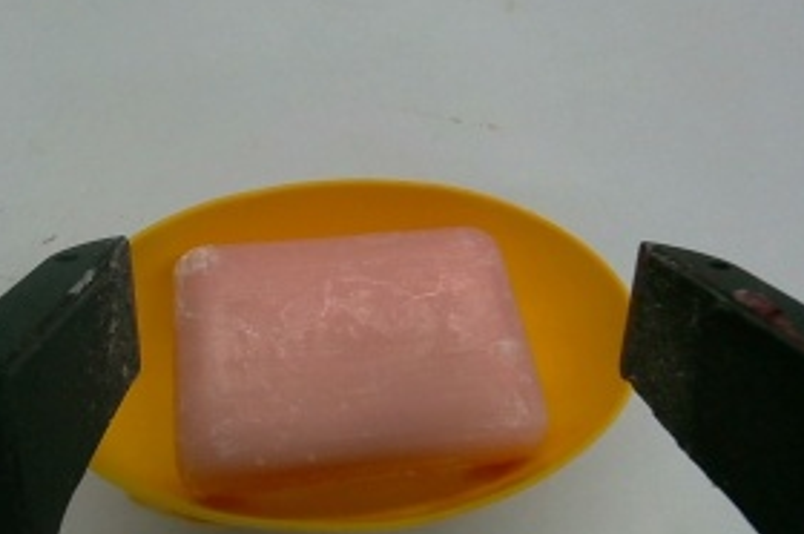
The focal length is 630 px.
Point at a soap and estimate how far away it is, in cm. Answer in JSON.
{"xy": [357, 380], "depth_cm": 12.5}
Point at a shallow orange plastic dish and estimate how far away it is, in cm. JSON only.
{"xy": [569, 288], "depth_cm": 14.8}
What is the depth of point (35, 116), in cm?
22.0
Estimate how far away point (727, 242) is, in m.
0.215
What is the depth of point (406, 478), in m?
0.127
